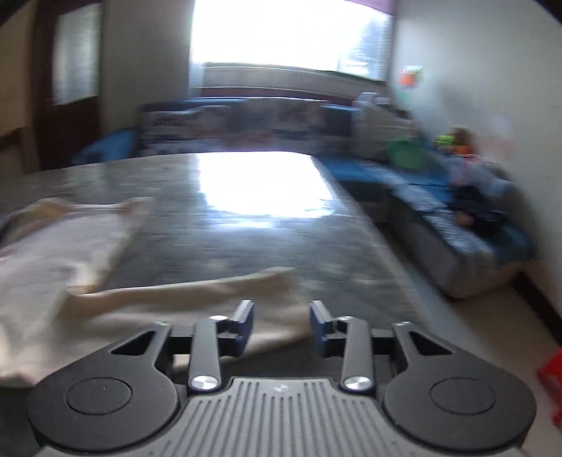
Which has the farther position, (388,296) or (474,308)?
(474,308)

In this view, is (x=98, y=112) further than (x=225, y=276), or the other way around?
(x=98, y=112)

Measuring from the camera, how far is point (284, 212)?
1.270 feet

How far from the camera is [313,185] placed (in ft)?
1.58

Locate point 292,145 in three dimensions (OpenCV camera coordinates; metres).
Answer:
(0.079, -0.687, 1.747)

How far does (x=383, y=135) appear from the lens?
70.08 inches

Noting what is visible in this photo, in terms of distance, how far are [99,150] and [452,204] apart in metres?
1.89

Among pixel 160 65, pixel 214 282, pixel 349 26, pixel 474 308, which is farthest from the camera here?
pixel 349 26

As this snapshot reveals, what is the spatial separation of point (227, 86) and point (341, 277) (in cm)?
247.2

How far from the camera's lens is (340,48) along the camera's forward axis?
7.159 feet

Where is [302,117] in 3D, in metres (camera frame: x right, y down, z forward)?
(0.153, -0.900, 1.711)

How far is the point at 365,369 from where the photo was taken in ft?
0.20

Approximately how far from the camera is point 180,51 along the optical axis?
4.719ft

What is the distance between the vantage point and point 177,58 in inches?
57.87

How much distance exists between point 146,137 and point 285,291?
1728 millimetres

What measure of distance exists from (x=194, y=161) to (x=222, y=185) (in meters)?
0.17

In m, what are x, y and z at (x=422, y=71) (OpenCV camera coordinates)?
(1.365, -1.658, 1.826)

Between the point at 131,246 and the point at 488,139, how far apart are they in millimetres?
2148

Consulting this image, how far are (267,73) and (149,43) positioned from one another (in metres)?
1.19

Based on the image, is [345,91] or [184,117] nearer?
[184,117]

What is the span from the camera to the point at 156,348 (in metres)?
0.07

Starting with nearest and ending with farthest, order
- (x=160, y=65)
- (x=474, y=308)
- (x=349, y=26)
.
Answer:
(x=474, y=308) → (x=160, y=65) → (x=349, y=26)

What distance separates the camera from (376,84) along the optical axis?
93.19 inches
